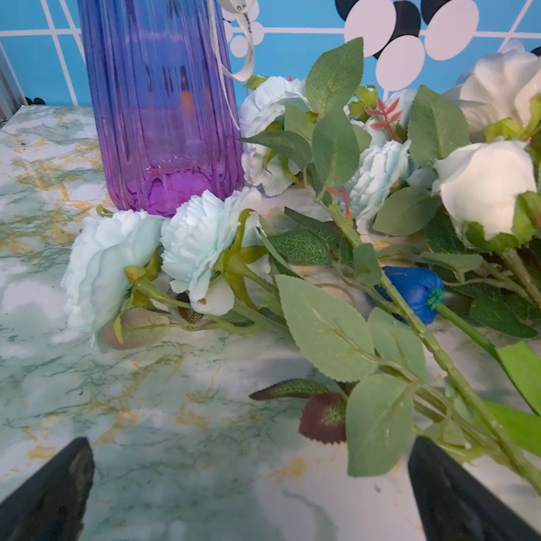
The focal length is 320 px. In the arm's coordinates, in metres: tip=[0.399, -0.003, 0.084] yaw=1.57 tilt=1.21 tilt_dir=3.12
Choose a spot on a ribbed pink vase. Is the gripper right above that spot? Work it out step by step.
Ribbed pink vase: at (163, 97)
Going straight down, the gripper lands at: (239, 499)
Gap right in the picture ≈ -0.050 m
Gap up in the picture ≈ 0.183 m
Picture right, in the arm's axes = (cos(yaw), sin(yaw)) = (cos(1.57), sin(1.57)) = (0.001, 1.000)
Picture up, in the arm's axes = (-sin(yaw), cos(yaw)) = (-1.000, 0.001)
Move = gap right × picture right + gap up × picture up = -0.050 × (0.001, 1.000) + 0.183 × (-1.000, 0.001) = (-0.183, -0.050) m
Target = tip + move = (0.399, -0.003) + (-0.183, -0.050) = (0.216, -0.053) m
Distance to move = √((-0.183)² + (-0.050)²) = 0.190 m
Lined up (within 0.02 m)? 0.190 ≥ 0.02, so no
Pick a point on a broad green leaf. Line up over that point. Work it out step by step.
Broad green leaf: at (333, 337)
Going straight down, the gripper lands at: (239, 499)
Gap right in the picture ≈ 0.038 m
Gap up in the picture ≈ 0.045 m
Picture right, in the arm's axes = (cos(yaw), sin(yaw)) = (cos(1.57), sin(1.57)) = (0.001, 1.000)
Picture up, in the arm's axes = (-sin(yaw), cos(yaw)) = (-1.000, 0.001)
Move = gap right × picture right + gap up × picture up = 0.038 × (0.001, 1.000) + 0.045 × (-1.000, 0.001) = (-0.045, 0.038) m
Target = tip + move = (0.399, -0.003) + (-0.045, 0.038) = (0.354, 0.035) m
Distance to move = √((-0.045)² + 0.038²) = 0.059 m
Lined up to begin with (within 0.02 m)? 0.059 ≥ 0.02, so no
